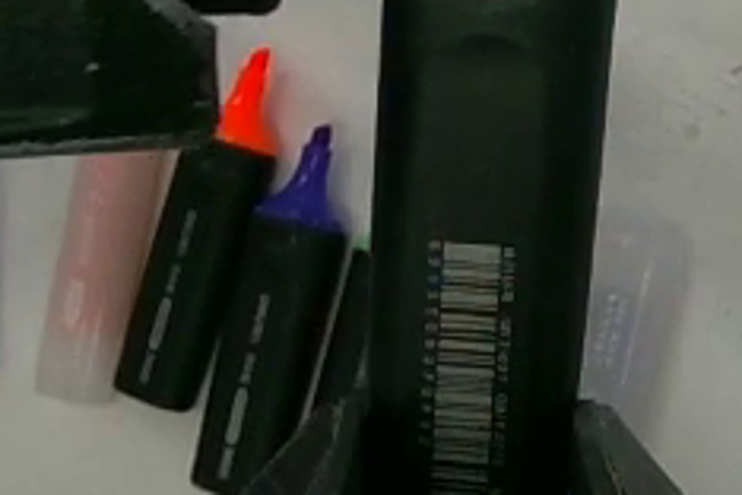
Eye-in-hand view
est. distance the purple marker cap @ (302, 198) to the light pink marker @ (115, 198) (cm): 5.8
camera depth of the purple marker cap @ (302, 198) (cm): 32.4
